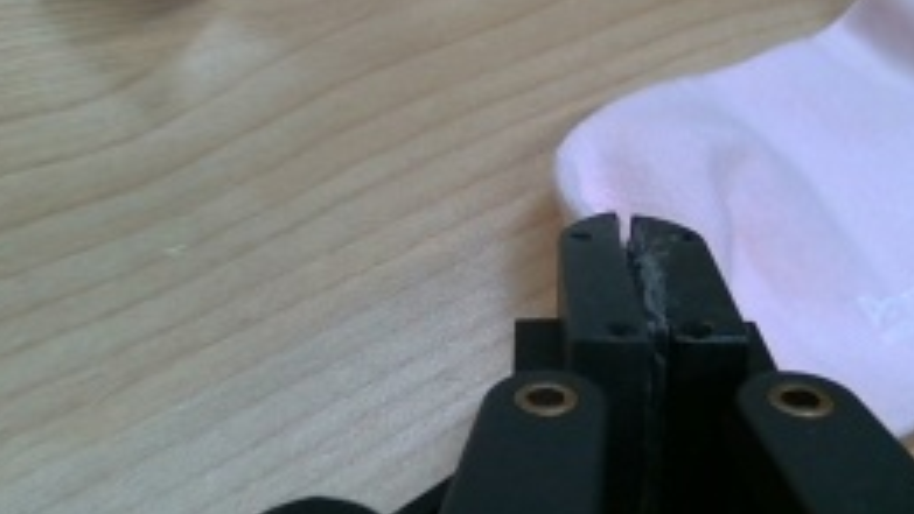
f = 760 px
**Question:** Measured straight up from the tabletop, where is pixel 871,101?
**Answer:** 0.0 cm.

